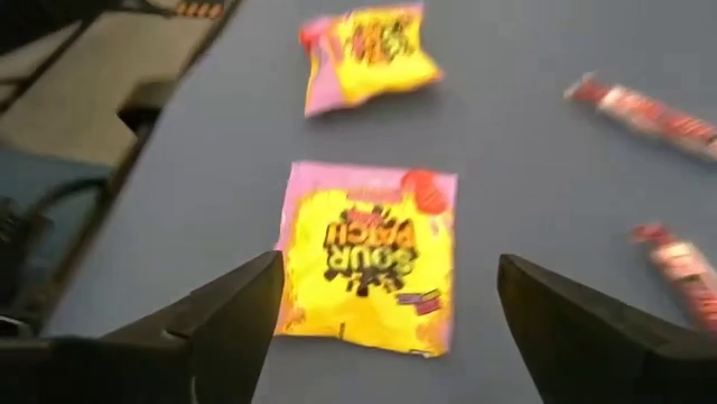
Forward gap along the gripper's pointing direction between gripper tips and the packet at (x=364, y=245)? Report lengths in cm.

Estimated 4.0 cm.

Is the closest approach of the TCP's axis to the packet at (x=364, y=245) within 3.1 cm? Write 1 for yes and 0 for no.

1

